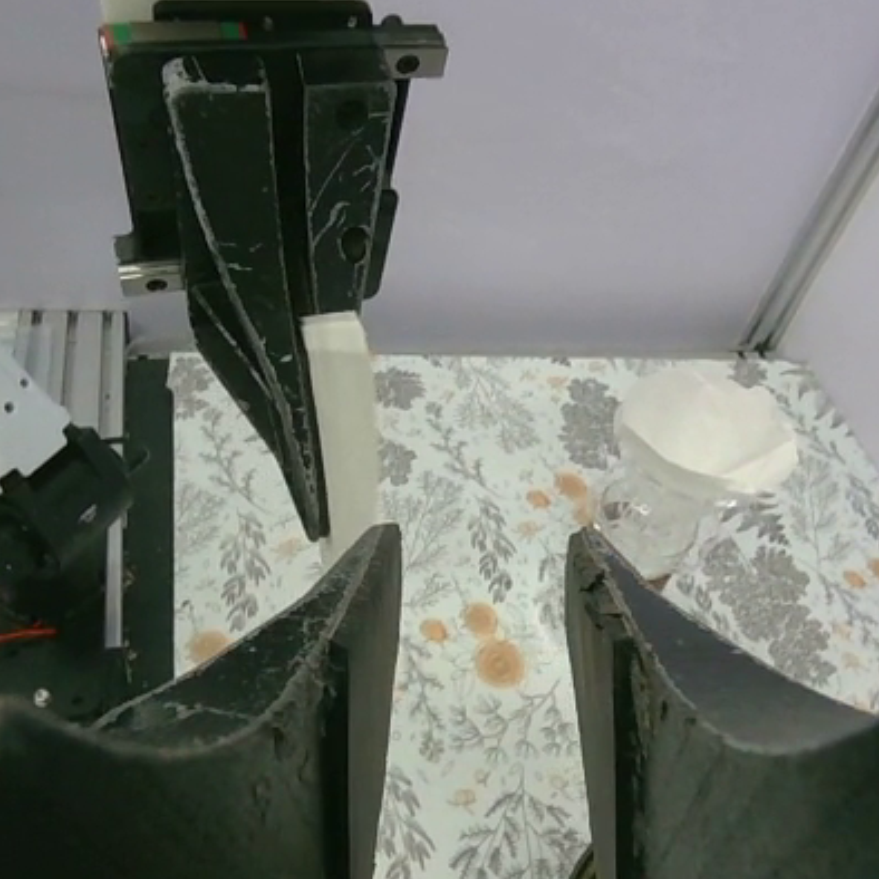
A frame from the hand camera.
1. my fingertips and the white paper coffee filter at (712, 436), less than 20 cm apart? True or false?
false
